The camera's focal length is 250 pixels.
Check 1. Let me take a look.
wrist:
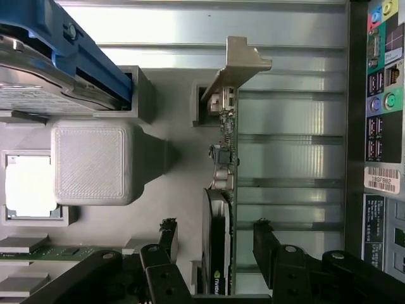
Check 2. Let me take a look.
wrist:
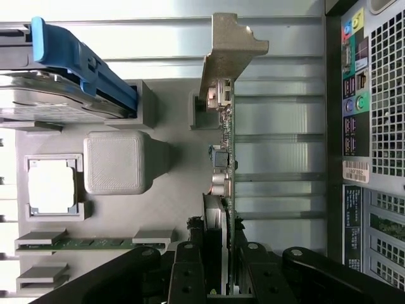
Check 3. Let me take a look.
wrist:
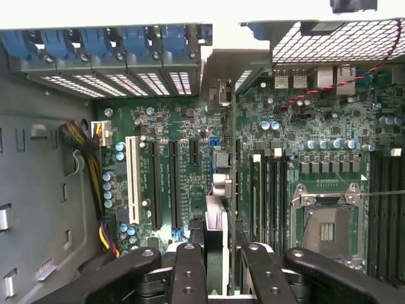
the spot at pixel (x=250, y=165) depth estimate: 10 inches
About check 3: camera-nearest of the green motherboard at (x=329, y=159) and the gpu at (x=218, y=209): the gpu
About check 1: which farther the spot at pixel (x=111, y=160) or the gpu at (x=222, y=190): the gpu at (x=222, y=190)
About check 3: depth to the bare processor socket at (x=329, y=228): 10 inches
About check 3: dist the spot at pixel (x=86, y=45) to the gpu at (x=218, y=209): 4 inches
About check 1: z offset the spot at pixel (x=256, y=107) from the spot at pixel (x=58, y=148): 6 inches
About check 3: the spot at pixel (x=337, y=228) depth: 10 inches
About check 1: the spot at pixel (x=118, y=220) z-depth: 9 inches
